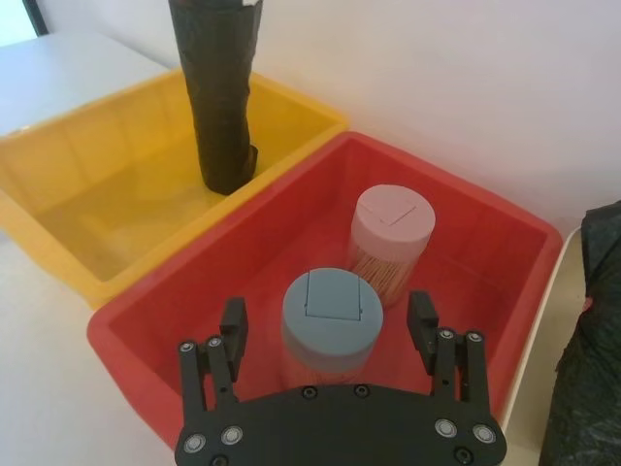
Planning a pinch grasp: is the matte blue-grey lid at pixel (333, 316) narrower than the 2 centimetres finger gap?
No

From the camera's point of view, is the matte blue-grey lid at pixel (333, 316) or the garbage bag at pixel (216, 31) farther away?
The garbage bag

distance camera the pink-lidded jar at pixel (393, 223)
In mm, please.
224 millimetres

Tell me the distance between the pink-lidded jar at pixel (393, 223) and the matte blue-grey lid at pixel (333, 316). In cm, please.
7.4 centimetres

